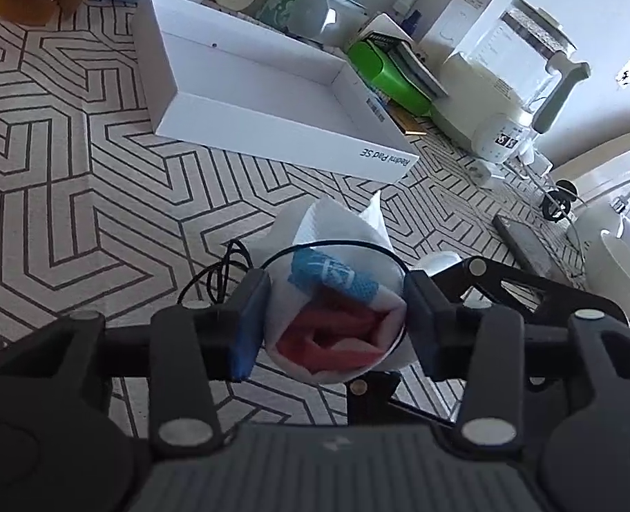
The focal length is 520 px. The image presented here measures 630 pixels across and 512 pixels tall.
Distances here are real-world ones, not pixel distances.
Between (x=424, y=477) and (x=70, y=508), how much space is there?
4.0 cm

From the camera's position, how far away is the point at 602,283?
23.88 inches

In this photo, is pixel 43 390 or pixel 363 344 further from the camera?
pixel 363 344

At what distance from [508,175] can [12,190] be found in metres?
0.694

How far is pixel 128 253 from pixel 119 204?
0.037m

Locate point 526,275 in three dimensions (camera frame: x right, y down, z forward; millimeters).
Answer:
(88, 10, 205)

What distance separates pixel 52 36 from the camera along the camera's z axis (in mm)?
351

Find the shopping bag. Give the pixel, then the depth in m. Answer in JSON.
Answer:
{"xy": [330, 309], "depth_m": 0.136}

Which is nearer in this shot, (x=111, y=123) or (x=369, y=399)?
(x=369, y=399)

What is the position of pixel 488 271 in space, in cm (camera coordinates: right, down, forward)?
(7.2, 0.8, 20.6)

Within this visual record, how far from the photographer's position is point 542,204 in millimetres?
766

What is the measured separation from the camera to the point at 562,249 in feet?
2.309

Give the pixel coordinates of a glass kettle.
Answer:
(523, 68)

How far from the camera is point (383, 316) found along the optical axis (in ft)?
0.451

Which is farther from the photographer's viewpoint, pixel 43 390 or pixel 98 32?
pixel 98 32

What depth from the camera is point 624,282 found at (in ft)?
1.889

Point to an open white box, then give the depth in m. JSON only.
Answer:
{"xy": [261, 95], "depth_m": 0.497}

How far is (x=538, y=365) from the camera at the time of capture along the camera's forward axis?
97mm

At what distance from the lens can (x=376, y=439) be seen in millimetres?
63

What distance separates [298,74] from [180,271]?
36.5cm
